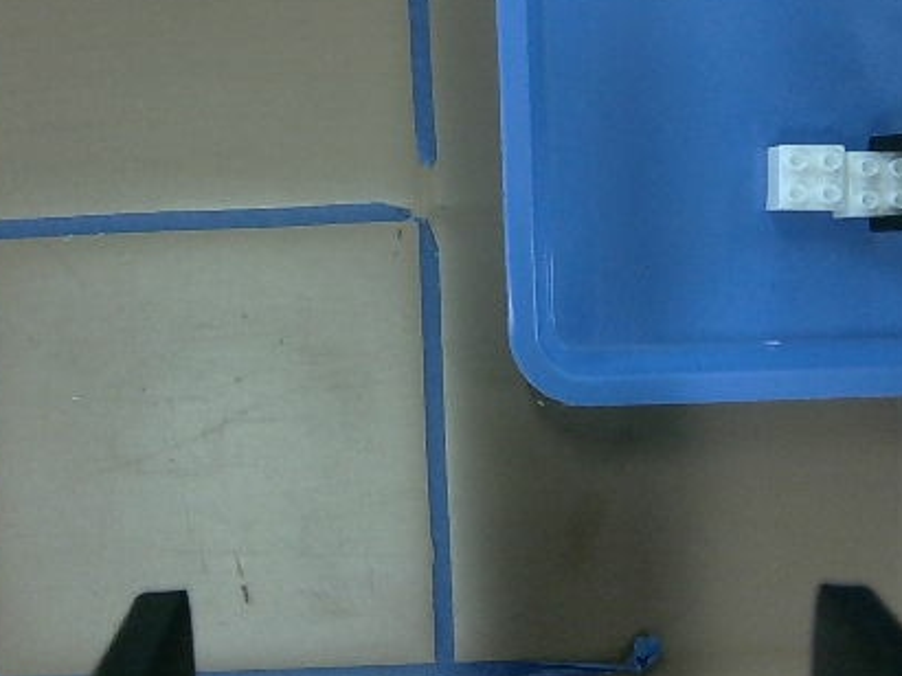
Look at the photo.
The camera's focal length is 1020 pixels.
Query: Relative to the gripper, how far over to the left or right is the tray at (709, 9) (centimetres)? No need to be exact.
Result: 13 cm right
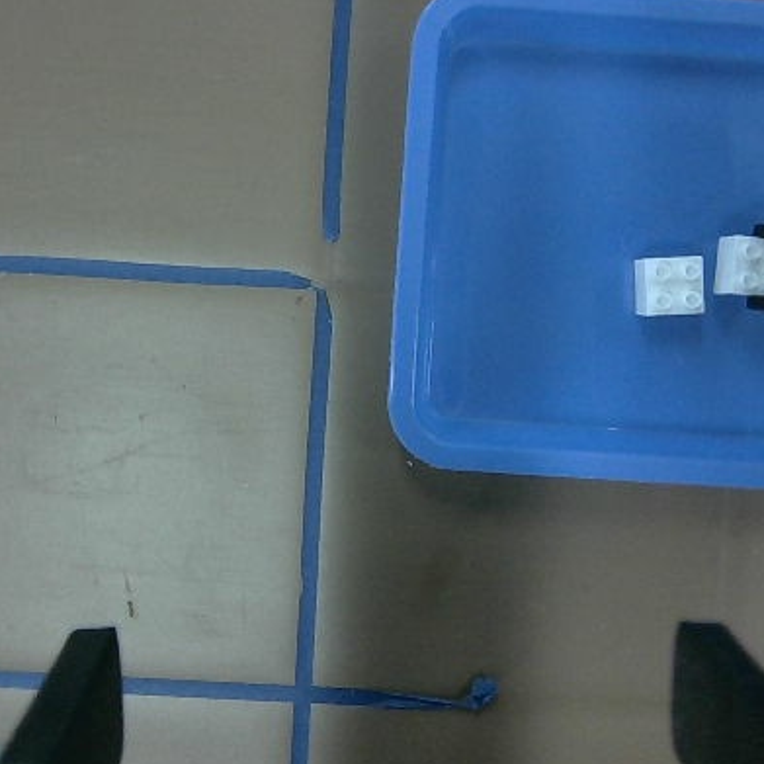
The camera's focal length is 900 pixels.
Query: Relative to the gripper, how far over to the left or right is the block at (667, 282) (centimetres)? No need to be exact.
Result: 17 cm right
